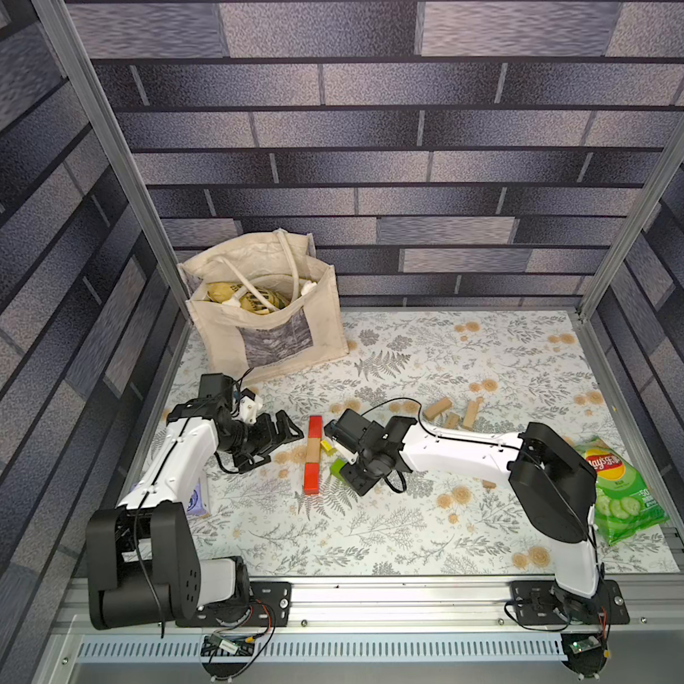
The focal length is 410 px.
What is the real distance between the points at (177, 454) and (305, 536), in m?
0.41
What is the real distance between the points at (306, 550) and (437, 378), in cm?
51.3
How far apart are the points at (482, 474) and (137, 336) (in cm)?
86.6
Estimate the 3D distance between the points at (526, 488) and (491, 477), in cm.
6.6
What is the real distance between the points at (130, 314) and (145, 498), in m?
0.65
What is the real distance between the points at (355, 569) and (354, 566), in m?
0.006
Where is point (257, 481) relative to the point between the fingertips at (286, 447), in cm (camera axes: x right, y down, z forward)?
-7.4, 8.7, 5.0
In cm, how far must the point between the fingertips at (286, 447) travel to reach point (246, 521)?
17.3
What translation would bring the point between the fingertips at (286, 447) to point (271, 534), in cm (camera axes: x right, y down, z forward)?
-2.7, 17.0, -2.1
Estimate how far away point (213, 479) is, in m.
0.91
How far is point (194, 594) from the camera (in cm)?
45.8
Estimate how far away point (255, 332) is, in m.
0.88
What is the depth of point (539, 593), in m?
0.76
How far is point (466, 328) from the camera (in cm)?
119.4
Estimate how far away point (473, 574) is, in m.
0.79
